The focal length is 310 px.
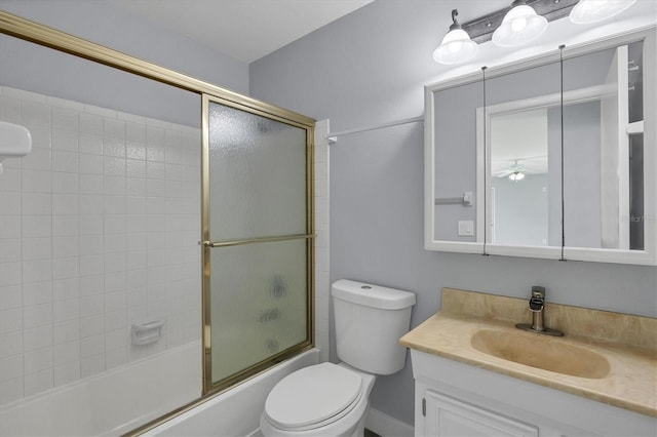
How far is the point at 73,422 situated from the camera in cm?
169

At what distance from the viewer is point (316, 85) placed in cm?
211

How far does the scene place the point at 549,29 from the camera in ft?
4.19

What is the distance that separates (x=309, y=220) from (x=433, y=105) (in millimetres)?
1037

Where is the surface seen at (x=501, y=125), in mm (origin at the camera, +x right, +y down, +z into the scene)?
(737, -396, 1323)

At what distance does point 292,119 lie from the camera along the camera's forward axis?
6.36 ft

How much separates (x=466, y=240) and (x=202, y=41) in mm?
2263

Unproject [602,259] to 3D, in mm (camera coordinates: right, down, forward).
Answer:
(965, 143, 1095)

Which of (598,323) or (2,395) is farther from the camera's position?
(2,395)

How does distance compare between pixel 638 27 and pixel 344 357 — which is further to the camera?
pixel 344 357

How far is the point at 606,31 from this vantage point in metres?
1.17

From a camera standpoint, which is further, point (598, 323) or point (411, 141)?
point (411, 141)

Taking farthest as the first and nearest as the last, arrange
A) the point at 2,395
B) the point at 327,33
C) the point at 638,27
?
1. the point at 327,33
2. the point at 2,395
3. the point at 638,27

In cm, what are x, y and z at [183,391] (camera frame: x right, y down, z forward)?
(-101, 120, 215)

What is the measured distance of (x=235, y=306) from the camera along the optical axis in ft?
5.42

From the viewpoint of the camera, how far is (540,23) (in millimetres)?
1224

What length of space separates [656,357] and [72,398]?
2.66 meters

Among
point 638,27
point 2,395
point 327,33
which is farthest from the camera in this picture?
point 327,33

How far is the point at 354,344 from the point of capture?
1.65 metres

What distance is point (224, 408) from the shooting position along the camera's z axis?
4.99ft

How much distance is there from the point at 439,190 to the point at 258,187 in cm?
98

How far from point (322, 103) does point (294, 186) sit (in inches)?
23.6
